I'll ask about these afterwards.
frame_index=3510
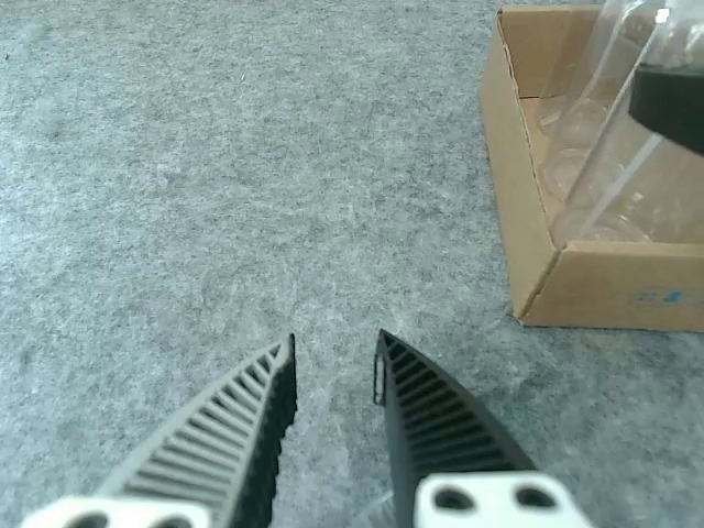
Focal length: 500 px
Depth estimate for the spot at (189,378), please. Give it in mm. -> 197
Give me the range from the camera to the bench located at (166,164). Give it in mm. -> 256
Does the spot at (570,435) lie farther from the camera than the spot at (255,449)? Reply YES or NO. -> YES.
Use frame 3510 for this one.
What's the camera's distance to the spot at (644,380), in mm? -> 188
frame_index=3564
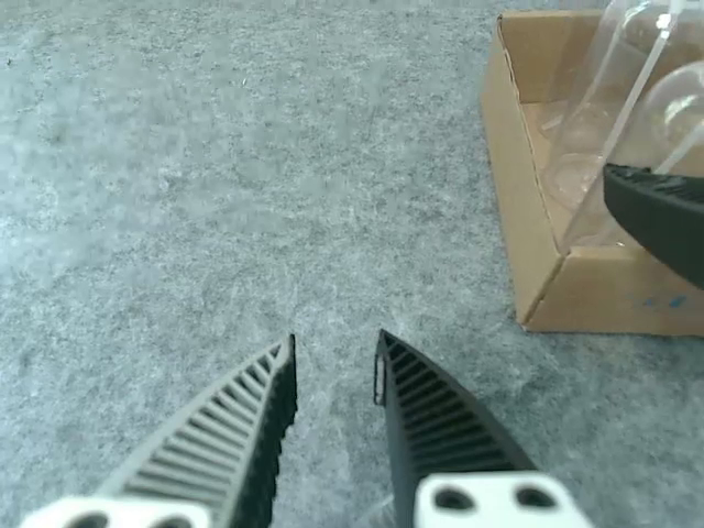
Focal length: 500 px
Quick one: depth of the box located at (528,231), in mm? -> 190
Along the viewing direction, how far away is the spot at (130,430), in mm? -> 173
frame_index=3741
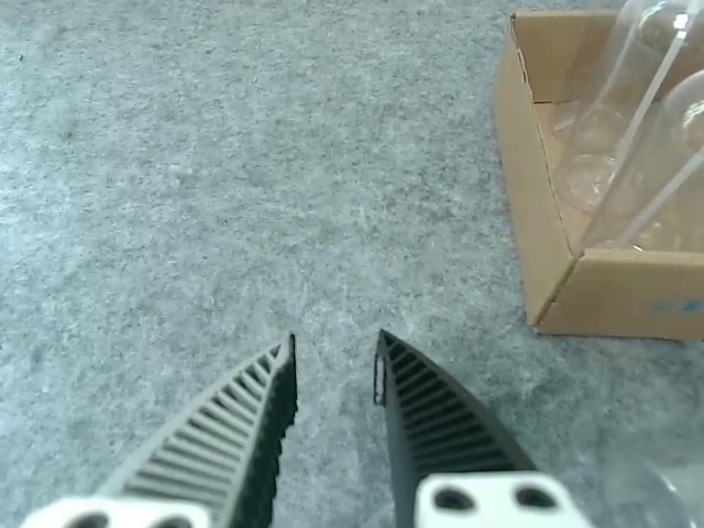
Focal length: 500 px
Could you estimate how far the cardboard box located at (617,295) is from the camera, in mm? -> 183
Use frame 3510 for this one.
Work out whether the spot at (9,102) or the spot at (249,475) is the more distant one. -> spot at (9,102)
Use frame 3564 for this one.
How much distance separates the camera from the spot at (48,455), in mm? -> 172
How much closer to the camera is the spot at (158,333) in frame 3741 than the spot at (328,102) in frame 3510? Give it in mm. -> 70
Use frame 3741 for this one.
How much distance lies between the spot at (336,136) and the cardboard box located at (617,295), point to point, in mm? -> 152
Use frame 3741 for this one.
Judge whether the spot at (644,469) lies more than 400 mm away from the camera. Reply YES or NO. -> NO.
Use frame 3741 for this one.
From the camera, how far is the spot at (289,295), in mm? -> 213
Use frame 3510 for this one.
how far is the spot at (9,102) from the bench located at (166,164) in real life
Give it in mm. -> 111
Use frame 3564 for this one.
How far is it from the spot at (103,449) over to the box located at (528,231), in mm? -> 172
